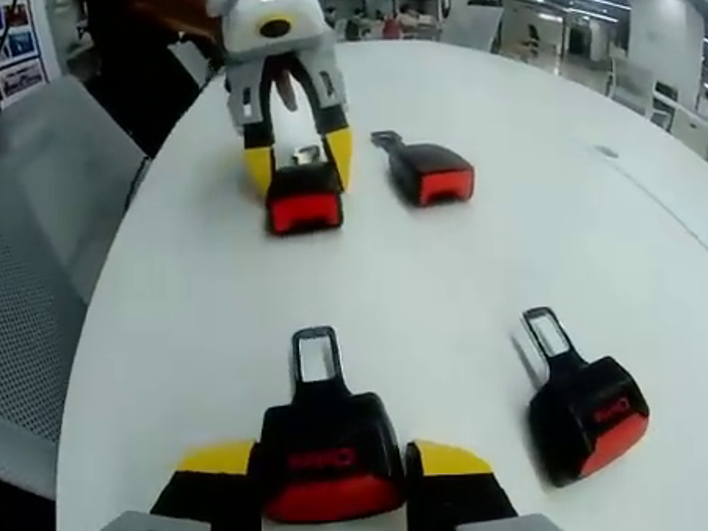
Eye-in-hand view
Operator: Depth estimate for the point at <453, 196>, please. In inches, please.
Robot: 9.7
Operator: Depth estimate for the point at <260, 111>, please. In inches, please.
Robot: 9.5
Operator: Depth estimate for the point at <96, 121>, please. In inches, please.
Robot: 12.6
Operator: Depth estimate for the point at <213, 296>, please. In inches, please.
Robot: 7.7
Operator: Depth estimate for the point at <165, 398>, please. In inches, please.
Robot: 5.6
